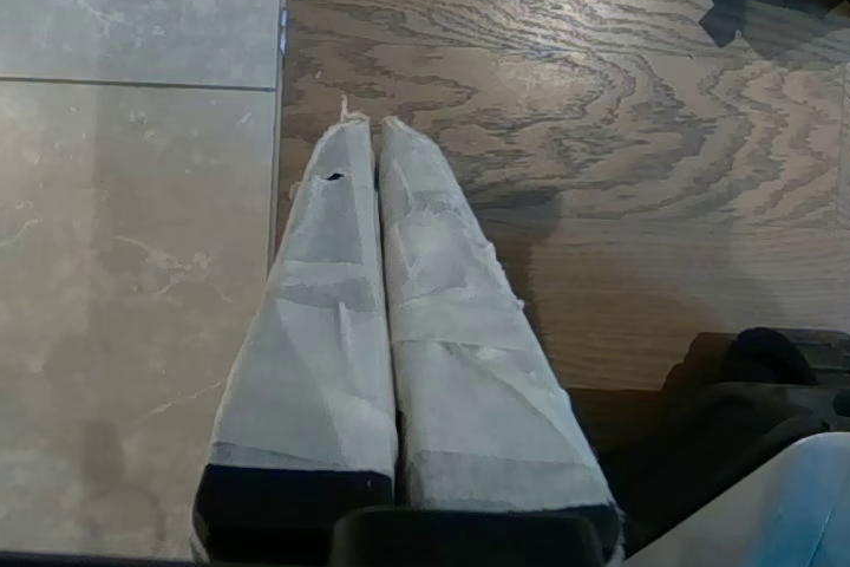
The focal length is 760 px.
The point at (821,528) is 9.8 in above the floor.
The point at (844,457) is 9.9 in above the floor.
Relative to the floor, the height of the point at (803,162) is 0.0 in.
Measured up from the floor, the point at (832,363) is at 4.3 in.
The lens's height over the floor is 23.1 in.
